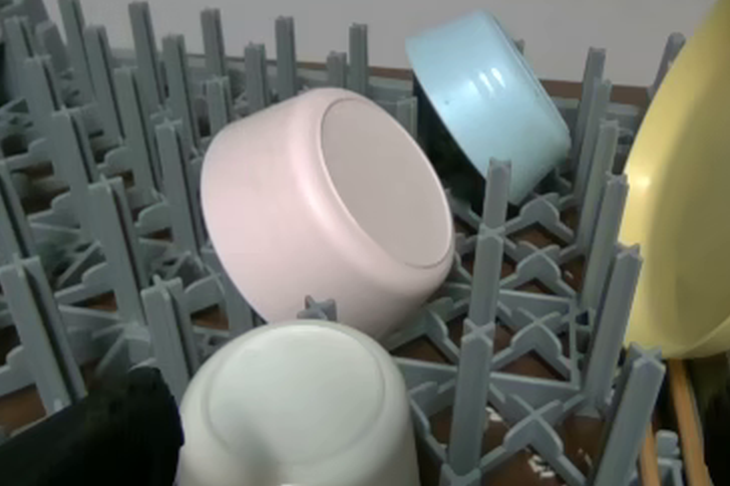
What side-to-side motion aligns the claw with the blue bowl at column 492, row 105?
A) 26 millimetres to the left
B) 26 millimetres to the right
B) 26 millimetres to the right
How far ahead of the fingertips is the blue bowl at column 492, row 105, measured along the gripper's pointing direction?
A) 84 millimetres
B) 48 millimetres
C) 145 millimetres
D) 251 millimetres
D) 251 millimetres
